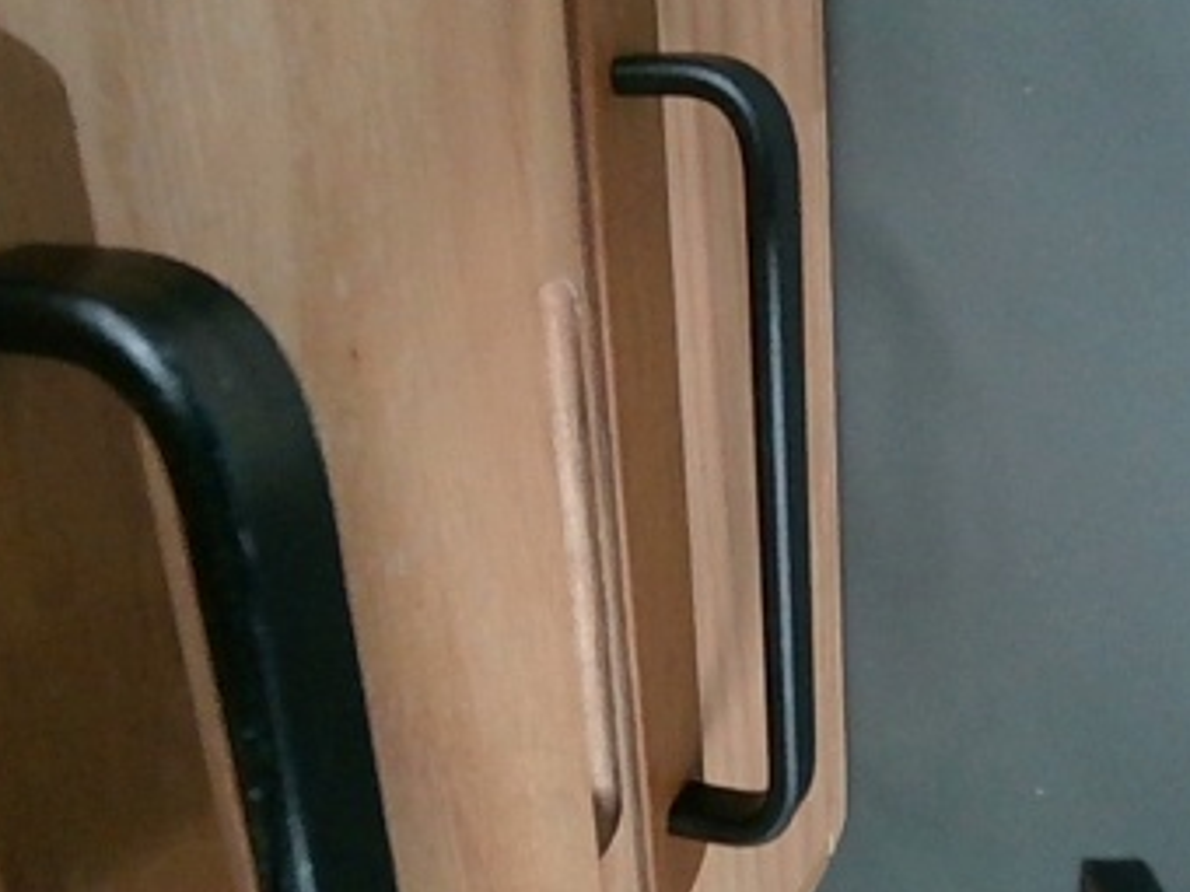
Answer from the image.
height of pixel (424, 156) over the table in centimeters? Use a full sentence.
Pixel (424, 156) is 19.4 cm above the table.
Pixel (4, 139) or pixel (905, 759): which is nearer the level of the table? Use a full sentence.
Of pixel (4, 139) and pixel (905, 759), pixel (905, 759) is lower.
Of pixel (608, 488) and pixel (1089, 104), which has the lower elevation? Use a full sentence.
Of pixel (608, 488) and pixel (1089, 104), pixel (1089, 104) is lower.
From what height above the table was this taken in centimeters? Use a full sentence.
The lens's height over the table is 36.2 cm.
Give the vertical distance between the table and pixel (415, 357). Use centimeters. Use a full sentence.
Pixel (415, 357) is 20.3 cm above the table.
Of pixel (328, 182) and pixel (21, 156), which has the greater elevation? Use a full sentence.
The one that's higher is pixel (21, 156).
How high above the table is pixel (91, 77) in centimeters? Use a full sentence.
Pixel (91, 77) is 25.2 cm above the table.
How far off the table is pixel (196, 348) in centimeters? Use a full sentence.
Relative to the table, the height of pixel (196, 348) is 27.4 cm.
